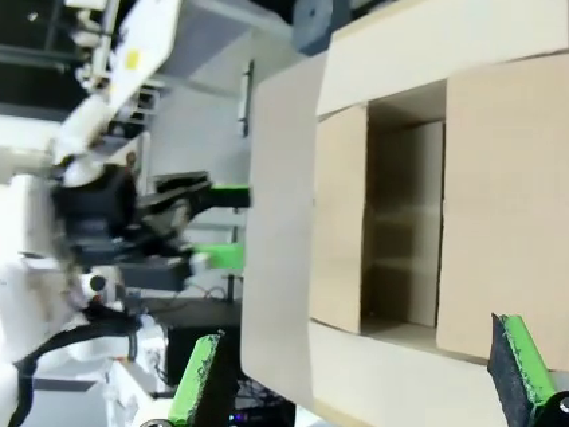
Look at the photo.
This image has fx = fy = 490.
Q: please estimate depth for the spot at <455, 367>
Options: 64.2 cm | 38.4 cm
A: 38.4 cm
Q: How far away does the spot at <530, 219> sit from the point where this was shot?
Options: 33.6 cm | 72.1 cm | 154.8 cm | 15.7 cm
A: 33.6 cm
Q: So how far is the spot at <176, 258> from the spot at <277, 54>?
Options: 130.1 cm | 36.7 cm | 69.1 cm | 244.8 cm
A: 244.8 cm
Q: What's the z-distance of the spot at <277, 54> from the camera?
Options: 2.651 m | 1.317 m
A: 2.651 m
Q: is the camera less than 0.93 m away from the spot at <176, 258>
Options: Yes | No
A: Yes
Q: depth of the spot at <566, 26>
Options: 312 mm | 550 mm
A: 312 mm
